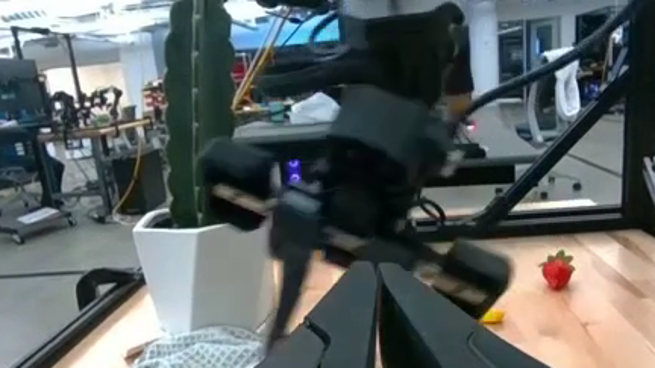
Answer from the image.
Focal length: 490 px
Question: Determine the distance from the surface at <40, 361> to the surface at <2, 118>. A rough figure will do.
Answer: Just about 365 cm.

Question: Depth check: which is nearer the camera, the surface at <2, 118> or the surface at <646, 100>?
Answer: The closer one is the surface at <646, 100>.

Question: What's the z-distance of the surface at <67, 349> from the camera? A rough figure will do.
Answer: I'd say 51 cm.

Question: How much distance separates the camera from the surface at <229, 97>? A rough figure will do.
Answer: The camera is 46 cm from the surface at <229, 97>.

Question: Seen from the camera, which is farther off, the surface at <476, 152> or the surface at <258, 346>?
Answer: Farther: the surface at <476, 152>

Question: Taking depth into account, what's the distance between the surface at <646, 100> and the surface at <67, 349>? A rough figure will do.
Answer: They're about 82 cm apart.

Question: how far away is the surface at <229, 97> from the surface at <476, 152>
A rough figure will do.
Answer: Looks like 70 cm.

